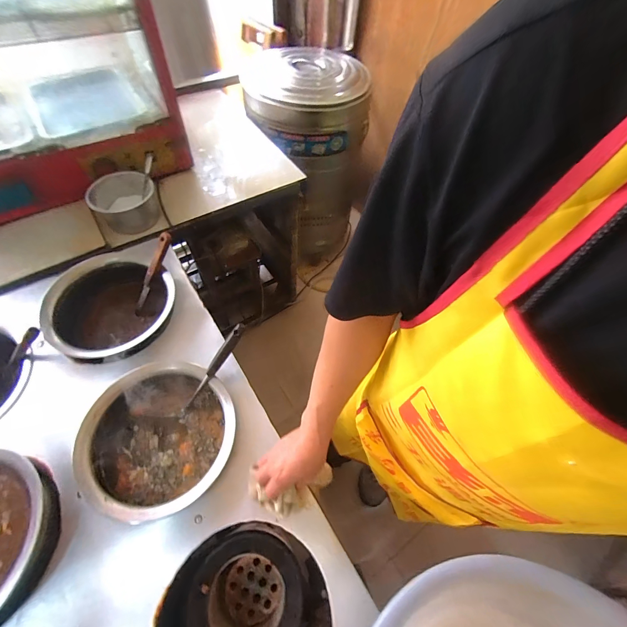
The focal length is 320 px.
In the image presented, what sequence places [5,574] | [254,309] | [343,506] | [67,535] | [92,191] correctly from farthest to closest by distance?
[254,309] > [343,506] > [92,191] > [67,535] > [5,574]

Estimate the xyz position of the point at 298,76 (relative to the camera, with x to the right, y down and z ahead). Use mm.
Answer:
(-50, -813, 1089)

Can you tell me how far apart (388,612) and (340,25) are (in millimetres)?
1727

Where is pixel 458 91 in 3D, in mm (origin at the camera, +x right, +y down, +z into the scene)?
(77, -118, 169)

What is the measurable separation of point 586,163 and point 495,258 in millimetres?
61

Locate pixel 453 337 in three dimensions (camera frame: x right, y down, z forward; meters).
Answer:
(0.116, 0.020, 0.263)

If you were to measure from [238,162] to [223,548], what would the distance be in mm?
1465

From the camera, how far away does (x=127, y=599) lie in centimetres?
47.6

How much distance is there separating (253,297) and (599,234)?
1.444 m

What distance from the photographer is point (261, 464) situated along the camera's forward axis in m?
0.530

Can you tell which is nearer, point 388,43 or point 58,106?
point 58,106

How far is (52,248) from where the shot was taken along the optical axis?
2.747 feet

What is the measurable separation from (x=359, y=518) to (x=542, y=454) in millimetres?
1118

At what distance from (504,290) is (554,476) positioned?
145 mm

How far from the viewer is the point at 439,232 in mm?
217

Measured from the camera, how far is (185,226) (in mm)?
866

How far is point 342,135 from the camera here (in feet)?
3.779

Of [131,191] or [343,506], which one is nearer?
[131,191]

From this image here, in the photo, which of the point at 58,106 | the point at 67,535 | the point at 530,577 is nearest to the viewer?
the point at 530,577

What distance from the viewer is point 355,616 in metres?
0.463

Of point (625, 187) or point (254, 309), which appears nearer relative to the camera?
point (625, 187)

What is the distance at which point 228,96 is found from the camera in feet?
4.123

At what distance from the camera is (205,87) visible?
4.040ft
